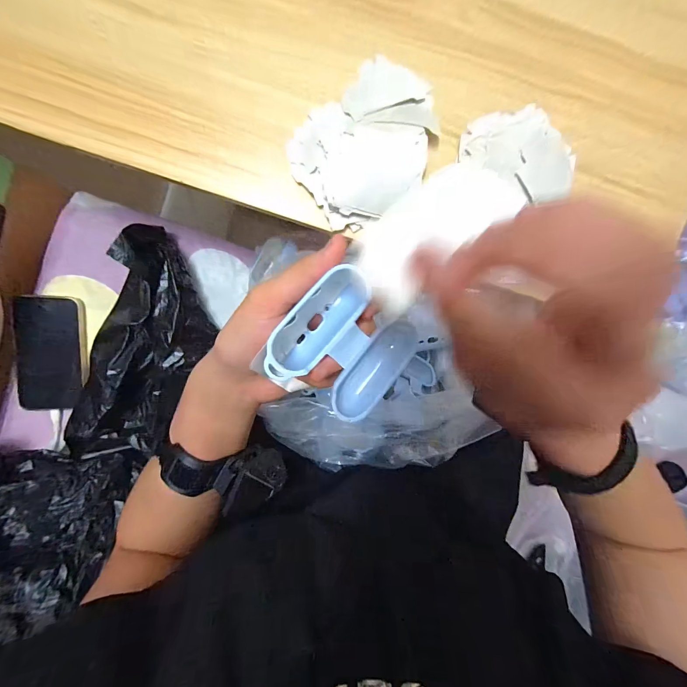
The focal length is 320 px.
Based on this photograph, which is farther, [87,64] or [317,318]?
[87,64]

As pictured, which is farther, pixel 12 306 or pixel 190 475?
pixel 12 306

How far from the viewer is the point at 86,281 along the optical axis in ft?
1.347

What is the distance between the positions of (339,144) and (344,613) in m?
0.392

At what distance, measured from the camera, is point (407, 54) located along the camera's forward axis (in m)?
0.279

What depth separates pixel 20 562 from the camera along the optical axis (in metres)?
0.341

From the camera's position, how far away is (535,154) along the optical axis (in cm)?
25.8

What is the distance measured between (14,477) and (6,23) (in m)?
0.441

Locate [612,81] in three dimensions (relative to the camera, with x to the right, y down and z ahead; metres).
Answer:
(0.247, -0.241, 0.289)

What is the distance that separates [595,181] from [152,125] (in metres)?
0.401

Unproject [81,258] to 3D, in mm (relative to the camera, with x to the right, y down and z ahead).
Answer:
(-338, -110, 407)

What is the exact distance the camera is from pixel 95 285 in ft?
1.354

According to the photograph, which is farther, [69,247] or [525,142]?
[69,247]

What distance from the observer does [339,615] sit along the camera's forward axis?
0.267m

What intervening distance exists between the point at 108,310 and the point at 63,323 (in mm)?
67

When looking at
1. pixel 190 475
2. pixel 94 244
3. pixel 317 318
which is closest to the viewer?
pixel 317 318

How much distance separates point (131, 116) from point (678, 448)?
0.836m

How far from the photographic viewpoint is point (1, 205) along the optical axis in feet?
1.186

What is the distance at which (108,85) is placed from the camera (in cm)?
26.3

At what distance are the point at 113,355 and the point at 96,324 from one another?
66mm

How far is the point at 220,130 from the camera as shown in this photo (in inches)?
10.81

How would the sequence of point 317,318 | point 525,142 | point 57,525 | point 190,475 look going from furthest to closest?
point 57,525 → point 525,142 → point 190,475 → point 317,318

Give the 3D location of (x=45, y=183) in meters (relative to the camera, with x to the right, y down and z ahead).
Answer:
(-0.380, -0.204, 0.402)
